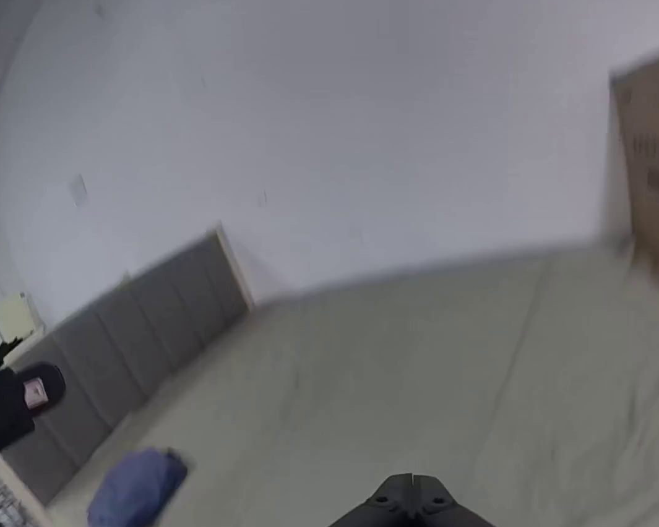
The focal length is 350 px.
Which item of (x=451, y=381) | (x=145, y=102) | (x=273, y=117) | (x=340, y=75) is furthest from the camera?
(x=145, y=102)

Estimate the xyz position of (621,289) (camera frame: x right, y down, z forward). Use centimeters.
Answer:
(62.4, 2.8, 58.0)

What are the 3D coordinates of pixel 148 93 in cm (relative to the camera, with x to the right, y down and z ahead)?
(-87.7, -81.9, 144.9)

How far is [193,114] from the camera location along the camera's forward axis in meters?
1.384

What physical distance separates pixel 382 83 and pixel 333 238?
0.570m

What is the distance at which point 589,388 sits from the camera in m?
0.387

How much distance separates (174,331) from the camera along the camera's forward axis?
118.5 centimetres

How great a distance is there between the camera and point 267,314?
4.382ft

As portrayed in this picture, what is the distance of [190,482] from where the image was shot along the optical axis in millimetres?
543

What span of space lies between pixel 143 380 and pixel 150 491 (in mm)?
585

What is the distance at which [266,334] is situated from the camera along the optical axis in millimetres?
1122

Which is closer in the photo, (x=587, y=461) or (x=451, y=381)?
(x=587, y=461)

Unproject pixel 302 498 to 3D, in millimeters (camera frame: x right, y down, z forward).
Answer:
(-53, 325, 423)

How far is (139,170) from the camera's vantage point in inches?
64.45

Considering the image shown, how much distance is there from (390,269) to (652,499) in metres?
1.083

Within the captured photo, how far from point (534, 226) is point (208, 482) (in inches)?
43.16

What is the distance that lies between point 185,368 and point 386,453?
2.960 feet

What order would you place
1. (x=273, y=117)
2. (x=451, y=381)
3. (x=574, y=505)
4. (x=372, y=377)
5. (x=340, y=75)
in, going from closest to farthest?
(x=574, y=505), (x=451, y=381), (x=372, y=377), (x=340, y=75), (x=273, y=117)

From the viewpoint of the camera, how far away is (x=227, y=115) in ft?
4.320

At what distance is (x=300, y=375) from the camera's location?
76.7cm

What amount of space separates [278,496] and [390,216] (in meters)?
0.941

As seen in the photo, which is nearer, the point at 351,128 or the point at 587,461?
the point at 587,461

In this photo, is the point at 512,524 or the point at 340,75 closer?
the point at 512,524
